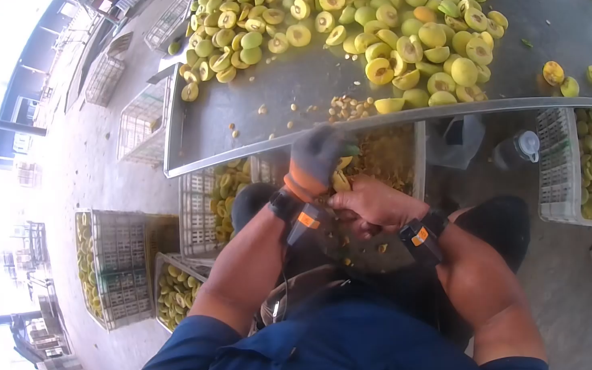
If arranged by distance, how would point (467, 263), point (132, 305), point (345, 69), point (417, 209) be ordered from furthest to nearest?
point (132, 305)
point (345, 69)
point (417, 209)
point (467, 263)

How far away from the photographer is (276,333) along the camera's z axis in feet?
0.770

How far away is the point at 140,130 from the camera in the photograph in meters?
1.311

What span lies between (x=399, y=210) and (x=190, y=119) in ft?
2.134

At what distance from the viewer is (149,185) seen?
1307mm

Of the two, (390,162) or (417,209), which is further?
(390,162)

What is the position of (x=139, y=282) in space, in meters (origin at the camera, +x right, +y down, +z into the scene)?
(-0.666, 0.395, 0.832)

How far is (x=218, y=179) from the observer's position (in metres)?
1.023

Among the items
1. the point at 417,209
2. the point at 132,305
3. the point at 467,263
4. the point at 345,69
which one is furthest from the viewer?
the point at 132,305

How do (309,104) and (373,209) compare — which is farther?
(309,104)

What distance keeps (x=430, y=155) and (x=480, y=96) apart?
0.442 meters

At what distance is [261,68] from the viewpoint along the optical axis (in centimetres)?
62.6

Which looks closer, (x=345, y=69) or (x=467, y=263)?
(x=467, y=263)

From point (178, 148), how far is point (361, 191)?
0.593m

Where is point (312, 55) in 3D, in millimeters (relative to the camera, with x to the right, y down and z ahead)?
(36, -325, 563)

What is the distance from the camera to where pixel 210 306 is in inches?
12.09

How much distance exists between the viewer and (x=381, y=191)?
1.110 ft

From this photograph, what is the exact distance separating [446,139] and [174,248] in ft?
3.944

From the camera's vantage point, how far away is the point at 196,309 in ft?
1.000

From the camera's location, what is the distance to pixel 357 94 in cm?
51.4

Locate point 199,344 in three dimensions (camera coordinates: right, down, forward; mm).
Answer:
(-105, 165, 207)

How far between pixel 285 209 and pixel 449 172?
0.731m

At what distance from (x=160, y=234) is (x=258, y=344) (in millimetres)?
954
